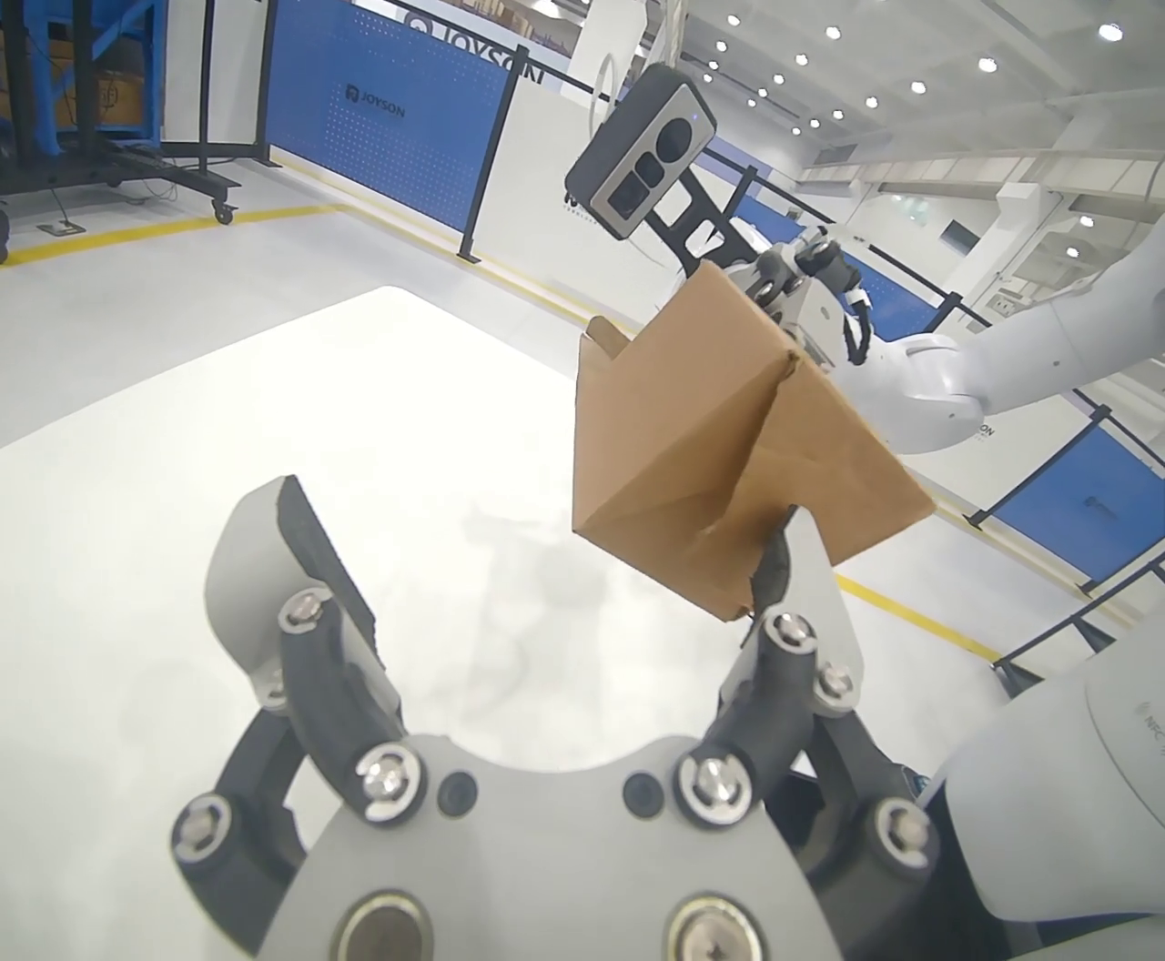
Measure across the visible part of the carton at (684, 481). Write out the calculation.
Actual size ≈ 8.0 cm
Opposite edges: (604, 550), (819, 367)
Size in pixels = sqrt((819 - 604)^2 + (550 - 367)^2) = 282 px
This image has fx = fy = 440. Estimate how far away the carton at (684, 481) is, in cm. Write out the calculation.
Distance from the camera = focal length * actual size / size in pixels = 440 * 8.0 / 282 = 12.5 cm
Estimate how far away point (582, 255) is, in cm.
284.4
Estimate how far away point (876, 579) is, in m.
2.013
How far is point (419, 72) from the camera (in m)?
2.392
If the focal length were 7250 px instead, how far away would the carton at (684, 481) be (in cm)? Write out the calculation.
Distance from the camera = focal length * actual size / size in pixels = 7250 * 8.0 / 282 = 205.7 cm
